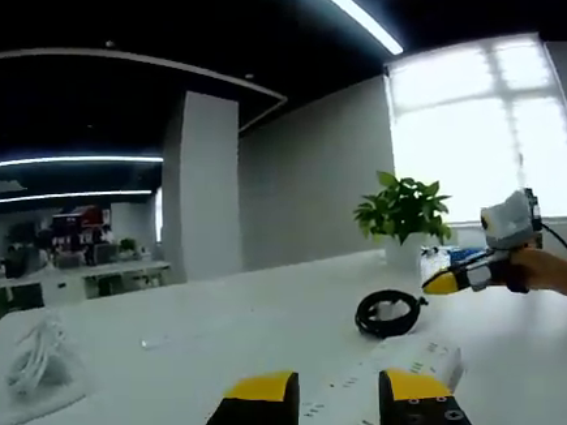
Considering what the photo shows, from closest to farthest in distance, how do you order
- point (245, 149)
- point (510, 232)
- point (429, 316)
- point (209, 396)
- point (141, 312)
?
point (209, 396) < point (510, 232) < point (429, 316) < point (141, 312) < point (245, 149)

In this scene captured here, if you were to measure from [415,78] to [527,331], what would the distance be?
8.811 ft

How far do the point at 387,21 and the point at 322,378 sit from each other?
275.9 centimetres

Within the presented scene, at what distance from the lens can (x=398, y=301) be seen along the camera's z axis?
0.399 meters

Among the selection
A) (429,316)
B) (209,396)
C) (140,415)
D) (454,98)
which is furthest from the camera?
(454,98)

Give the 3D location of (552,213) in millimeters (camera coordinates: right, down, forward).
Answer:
(2053, -78, 1387)

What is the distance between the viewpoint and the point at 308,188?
3.147 m

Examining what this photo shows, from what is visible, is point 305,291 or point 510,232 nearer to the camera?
point 510,232

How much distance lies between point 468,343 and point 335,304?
317 millimetres

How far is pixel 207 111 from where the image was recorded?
9.623 feet

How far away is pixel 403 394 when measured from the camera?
69mm

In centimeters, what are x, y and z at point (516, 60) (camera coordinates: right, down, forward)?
(192.1, -146.4, 149.8)

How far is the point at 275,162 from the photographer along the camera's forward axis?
3.573 metres

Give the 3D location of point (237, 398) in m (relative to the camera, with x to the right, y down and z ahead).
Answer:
(-0.019, 0.065, 0.082)

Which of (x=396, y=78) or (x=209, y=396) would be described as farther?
(x=396, y=78)

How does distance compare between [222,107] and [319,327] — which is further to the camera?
[222,107]

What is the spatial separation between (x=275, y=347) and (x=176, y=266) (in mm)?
2745

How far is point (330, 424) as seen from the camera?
0.455 feet

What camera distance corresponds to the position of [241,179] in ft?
13.525

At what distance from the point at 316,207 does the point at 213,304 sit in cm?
249.2

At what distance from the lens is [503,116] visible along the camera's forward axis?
1.674 metres

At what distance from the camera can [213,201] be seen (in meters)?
2.931

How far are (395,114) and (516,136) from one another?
3.905 ft
